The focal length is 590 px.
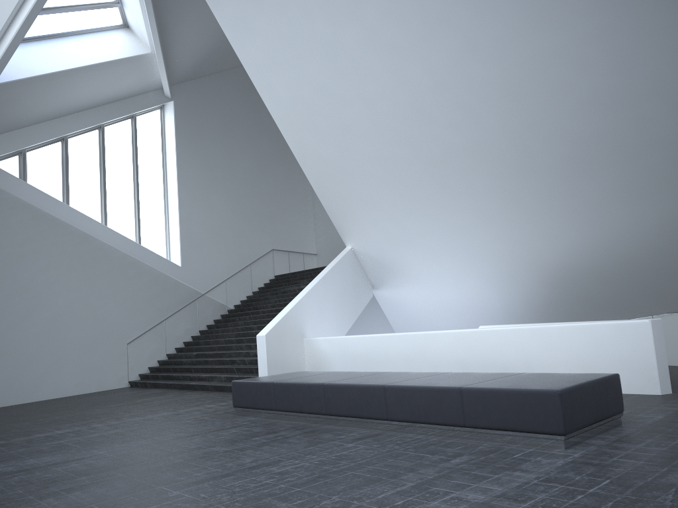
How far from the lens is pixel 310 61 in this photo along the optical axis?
12136 mm

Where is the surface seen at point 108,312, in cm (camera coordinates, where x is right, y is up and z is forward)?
(-675, -171, 1717)

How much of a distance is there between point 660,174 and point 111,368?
48.3 feet

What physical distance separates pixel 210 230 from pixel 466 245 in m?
10.4

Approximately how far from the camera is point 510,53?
9249 millimetres

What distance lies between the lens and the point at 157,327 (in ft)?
61.3

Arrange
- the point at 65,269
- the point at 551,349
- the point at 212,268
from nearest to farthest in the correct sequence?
the point at 551,349 → the point at 65,269 → the point at 212,268

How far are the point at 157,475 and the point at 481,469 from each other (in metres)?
3.17

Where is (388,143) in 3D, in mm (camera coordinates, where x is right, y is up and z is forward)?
(1098, 2421, 12893)

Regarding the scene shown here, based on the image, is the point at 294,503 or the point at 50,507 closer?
the point at 294,503

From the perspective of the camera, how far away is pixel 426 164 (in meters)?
12.7

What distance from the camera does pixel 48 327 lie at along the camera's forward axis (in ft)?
50.9

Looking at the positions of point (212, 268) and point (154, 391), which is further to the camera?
point (212, 268)

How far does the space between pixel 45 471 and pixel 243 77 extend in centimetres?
2026

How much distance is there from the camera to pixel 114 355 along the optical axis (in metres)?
17.2

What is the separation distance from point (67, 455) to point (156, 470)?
1951 millimetres

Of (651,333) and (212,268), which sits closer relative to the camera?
(651,333)

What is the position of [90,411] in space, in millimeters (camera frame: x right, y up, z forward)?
(-5012, -3183, 11836)

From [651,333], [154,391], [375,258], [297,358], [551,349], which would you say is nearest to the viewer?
[651,333]

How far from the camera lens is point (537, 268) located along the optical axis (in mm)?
13514

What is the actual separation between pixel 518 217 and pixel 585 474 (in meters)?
8.25

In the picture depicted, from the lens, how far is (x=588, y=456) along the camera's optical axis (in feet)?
17.6

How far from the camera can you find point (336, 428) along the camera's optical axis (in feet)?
25.6
